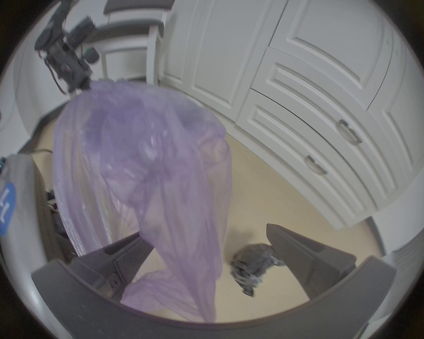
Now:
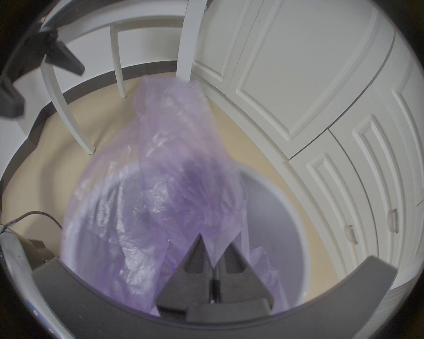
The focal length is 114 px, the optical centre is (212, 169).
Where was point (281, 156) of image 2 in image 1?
[231, 123]
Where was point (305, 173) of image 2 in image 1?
[250, 127]
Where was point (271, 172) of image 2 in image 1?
[227, 137]
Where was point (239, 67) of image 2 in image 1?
[191, 70]
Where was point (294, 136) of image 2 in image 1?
[233, 103]
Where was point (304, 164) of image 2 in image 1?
[246, 120]
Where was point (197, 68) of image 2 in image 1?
[164, 78]
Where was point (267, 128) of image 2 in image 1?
[216, 105]
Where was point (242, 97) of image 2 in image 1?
[196, 90]
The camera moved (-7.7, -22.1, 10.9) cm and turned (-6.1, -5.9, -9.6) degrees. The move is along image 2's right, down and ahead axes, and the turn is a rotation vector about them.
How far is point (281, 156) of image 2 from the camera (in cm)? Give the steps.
In image 1: (231, 123)
Lens distortion: too large to triangulate
Depth by eye ~ 40.4 cm
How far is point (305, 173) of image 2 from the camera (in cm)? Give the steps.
In image 1: (250, 127)
Lens distortion: too large to triangulate
Depth by eye ~ 33.9 cm
